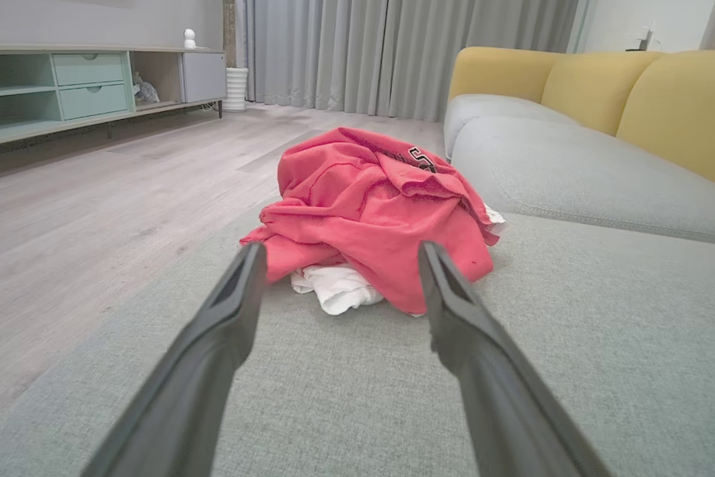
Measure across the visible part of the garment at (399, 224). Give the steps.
Physical size ≈ 17.4 cm
Edge pixels: (283, 198), (486, 245)
Size in the image = √((486 - 283)² + (245 - 198)²) = 208 px
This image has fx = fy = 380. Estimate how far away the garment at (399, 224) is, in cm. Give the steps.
Depth = focal length × physical size / size in the image = 380 × 17.4 / 208 = 31.8 cm
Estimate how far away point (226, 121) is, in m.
2.841
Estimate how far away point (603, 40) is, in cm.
246.4
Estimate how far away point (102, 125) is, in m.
2.422
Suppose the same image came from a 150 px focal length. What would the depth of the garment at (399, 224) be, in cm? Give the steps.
Depth = focal length × physical size / size in the image = 150 × 17.4 / 208 = 12.5 cm
